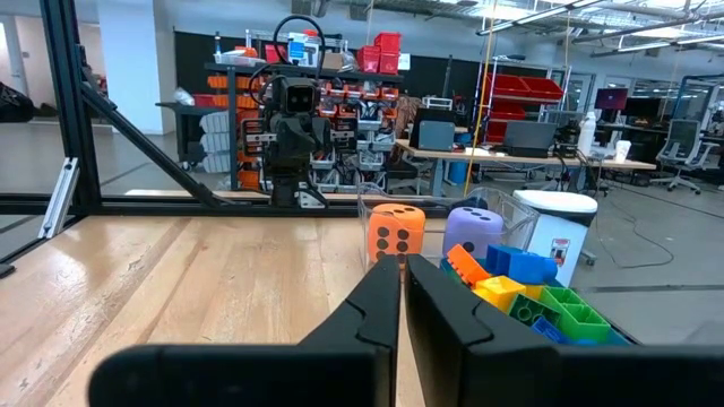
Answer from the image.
Measured in 3D, the distance from the surface at (560, 243) to the surface at (100, 57) is 17.9 ft.
For the surface at (100, 57) versus the surface at (526, 237), the deeper object is the surface at (100, 57).
Relative to the camera, the surface at (664, 101) sits at a depth of 15.9 ft.
By my estimate, the surface at (606, 284) is 7.8 ft from the camera.
From the viewpoint of this photo, the surface at (123, 20) is 14.7 ft away.
From where the picture was taken, the surface at (560, 243) is about 6.7 ft away.
